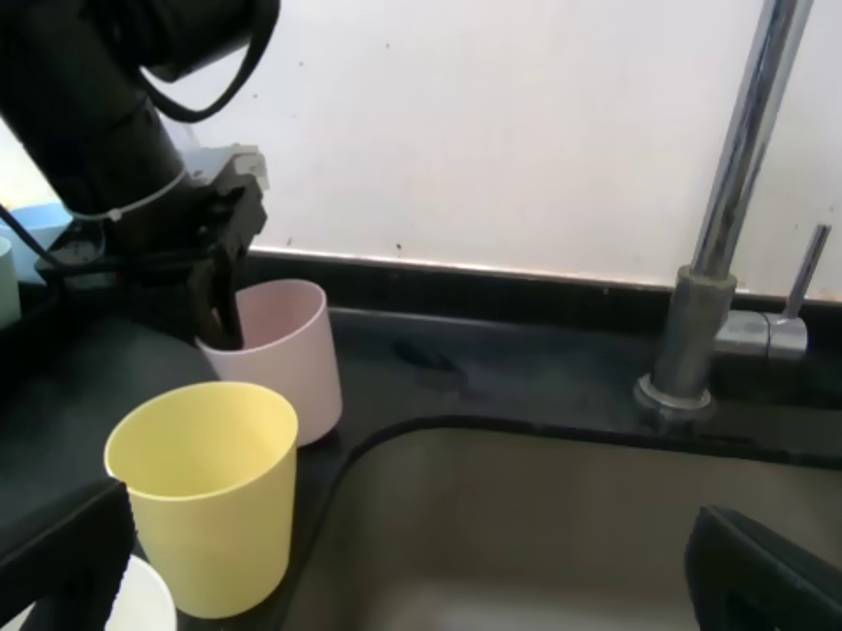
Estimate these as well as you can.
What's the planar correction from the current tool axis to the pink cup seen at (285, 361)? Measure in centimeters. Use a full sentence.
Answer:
The alignment correction needed for the pink cup seen at (285, 361) in the gripper frame is 7.1 cm left and 9.0 cm down.
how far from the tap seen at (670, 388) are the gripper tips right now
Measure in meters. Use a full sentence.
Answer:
The tap seen at (670, 388) lies roughly 0.352 m from the fingertips.
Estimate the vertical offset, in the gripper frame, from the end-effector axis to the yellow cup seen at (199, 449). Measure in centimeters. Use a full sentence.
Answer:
The up/down move of the end effector in its own frame that lines it up with the yellow cup seen at (199, 449) is 10.6 cm down.
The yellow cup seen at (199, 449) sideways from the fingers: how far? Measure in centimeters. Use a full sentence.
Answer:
Centering the tool tip on the yellow cup seen at (199, 449) calls for a sideways translation of 10.3 cm left.
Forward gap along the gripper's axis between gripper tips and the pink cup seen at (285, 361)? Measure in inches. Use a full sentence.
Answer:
The fingertips would come level with the pink cup seen at (285, 361) after a forward move of 7.6 in.
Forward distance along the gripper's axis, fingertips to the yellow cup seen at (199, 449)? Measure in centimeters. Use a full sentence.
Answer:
The gripper's remaining advance to be level with the yellow cup seen at (199, 449) is 13.9 cm.
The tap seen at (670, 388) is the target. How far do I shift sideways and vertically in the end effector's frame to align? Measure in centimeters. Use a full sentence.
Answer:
To center the tap seen at (670, 388) on the tool axis, the gripper moves 17.7 cm right and 15.4 cm down.
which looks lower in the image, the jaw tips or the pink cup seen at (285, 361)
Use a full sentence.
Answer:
The jaw tips are lower in the image.
